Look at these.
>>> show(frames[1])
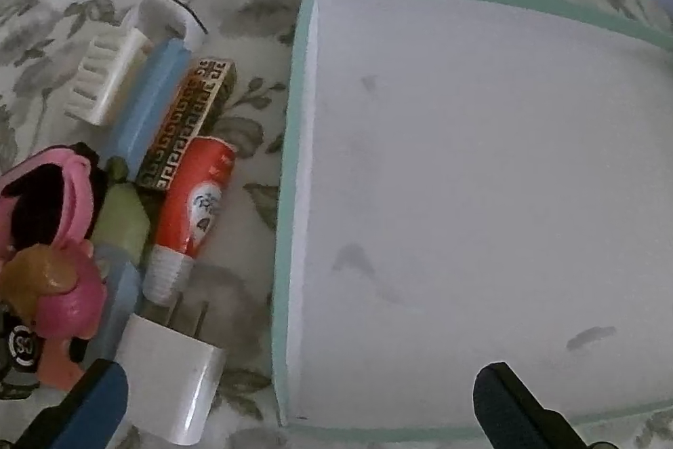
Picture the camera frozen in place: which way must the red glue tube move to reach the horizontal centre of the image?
right

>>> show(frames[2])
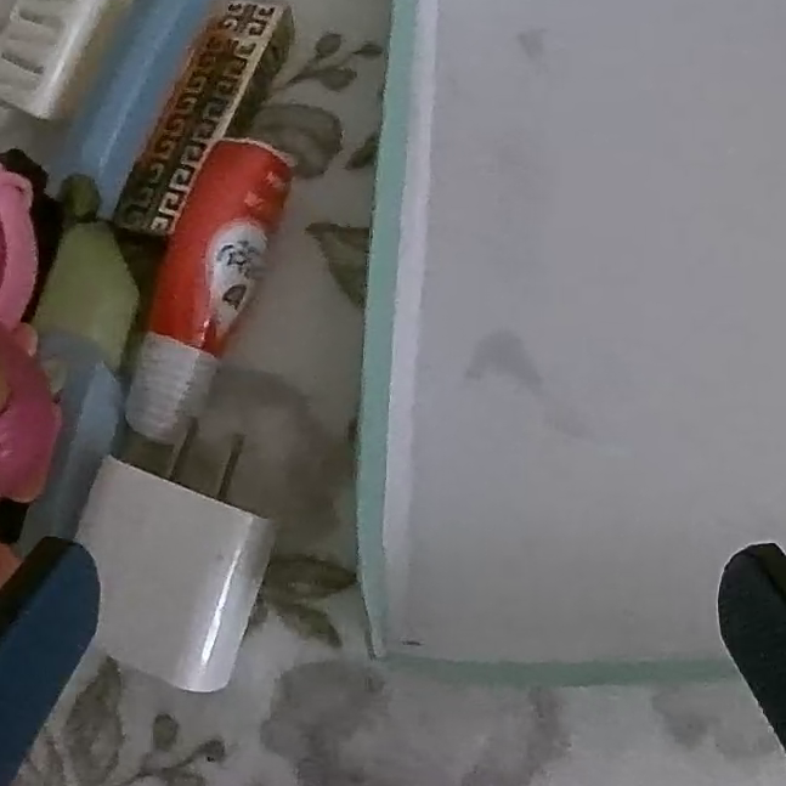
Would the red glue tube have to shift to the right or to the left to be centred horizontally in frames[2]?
right

